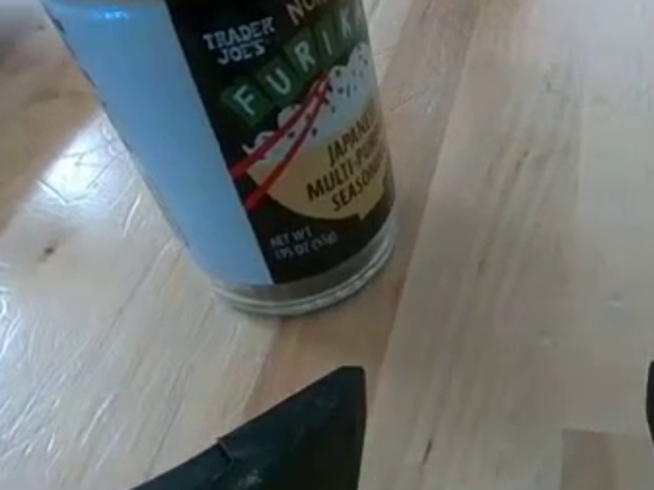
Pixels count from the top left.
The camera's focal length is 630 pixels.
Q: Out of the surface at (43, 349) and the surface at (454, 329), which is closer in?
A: surface at (454, 329)
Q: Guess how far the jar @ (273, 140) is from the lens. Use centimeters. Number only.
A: 13.3
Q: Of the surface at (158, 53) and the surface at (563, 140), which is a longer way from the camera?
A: surface at (563, 140)
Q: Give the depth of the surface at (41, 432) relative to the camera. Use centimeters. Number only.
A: 16.6
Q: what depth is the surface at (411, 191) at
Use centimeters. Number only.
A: 19.6
